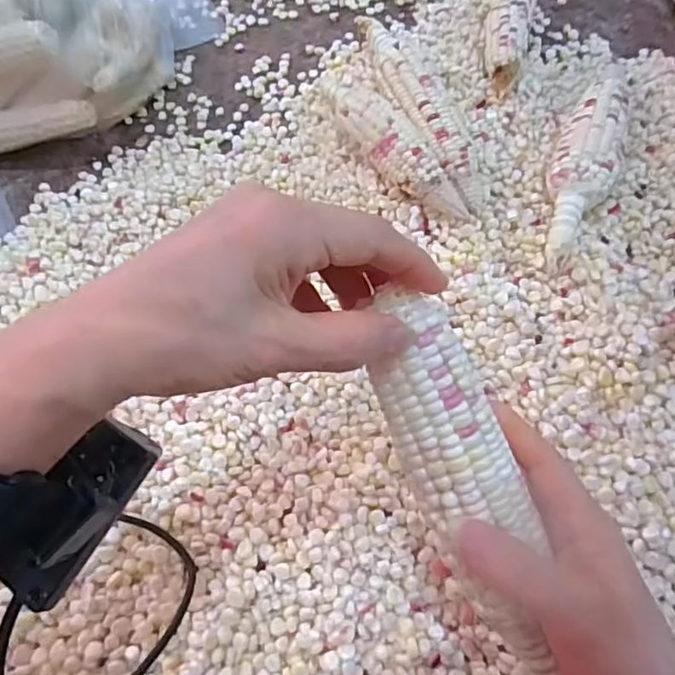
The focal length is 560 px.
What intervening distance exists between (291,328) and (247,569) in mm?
233

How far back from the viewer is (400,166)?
0.441 meters

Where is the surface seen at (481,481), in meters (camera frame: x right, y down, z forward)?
(0.055, 0.055, 0.214)

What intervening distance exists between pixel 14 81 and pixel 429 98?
36.7cm

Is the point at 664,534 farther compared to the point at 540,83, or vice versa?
the point at 540,83

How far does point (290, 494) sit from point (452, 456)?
18.5 cm

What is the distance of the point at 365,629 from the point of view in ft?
1.096

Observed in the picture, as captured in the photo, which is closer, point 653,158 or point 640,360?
point 640,360

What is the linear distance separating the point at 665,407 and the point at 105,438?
13.68 inches

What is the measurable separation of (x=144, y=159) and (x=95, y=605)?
39.5cm

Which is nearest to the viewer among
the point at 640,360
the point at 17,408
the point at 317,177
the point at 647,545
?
the point at 17,408

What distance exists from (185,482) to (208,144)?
33.6 cm

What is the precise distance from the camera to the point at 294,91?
1.837ft

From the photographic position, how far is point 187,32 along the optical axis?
633 millimetres

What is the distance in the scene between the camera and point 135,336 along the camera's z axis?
0.167m

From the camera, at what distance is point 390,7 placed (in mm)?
616

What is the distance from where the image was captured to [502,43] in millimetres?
516

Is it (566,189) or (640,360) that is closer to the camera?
(640,360)

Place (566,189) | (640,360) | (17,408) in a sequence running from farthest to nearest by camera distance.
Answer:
(566,189) → (640,360) → (17,408)

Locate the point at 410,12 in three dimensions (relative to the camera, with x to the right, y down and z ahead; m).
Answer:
(0.079, -0.351, 0.608)

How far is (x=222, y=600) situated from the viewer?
343 mm

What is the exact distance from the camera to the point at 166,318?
16.7 centimetres

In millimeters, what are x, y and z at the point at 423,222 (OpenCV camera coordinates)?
(69, -93, 454)
